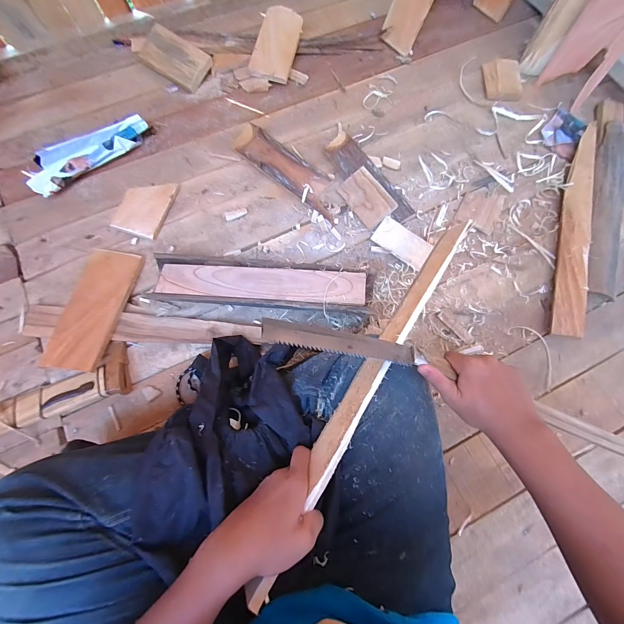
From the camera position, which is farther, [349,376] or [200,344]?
[200,344]

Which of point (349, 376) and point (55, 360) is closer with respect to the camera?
point (349, 376)

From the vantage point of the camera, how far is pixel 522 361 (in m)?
0.58

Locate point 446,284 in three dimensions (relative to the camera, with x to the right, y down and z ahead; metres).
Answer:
(0.279, -0.057, 0.619)

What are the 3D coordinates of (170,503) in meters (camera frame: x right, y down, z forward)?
(-0.159, 0.216, 0.337)

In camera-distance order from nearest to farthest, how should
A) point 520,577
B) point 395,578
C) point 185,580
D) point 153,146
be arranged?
point 185,580, point 395,578, point 520,577, point 153,146

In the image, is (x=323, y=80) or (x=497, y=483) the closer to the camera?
(x=497, y=483)

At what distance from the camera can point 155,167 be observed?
26.97 inches

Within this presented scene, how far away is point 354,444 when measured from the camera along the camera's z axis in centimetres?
36.4

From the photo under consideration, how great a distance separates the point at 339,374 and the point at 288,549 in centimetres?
19.2

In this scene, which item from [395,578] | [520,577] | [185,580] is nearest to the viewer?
[185,580]

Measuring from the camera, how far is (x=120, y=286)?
57.3cm

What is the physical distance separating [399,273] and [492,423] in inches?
14.26

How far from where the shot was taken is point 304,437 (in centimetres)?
37.1

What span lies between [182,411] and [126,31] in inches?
37.79

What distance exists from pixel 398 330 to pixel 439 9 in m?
1.05

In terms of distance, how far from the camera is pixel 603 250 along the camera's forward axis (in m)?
0.61

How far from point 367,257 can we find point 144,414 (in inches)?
20.91

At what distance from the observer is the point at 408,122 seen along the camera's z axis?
746 mm

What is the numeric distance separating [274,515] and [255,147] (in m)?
0.70

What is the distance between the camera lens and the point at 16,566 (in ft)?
0.93

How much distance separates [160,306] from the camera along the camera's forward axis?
1.936ft

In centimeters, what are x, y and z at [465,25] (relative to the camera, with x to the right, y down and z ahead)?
(43.3, -80.5, 84.2)
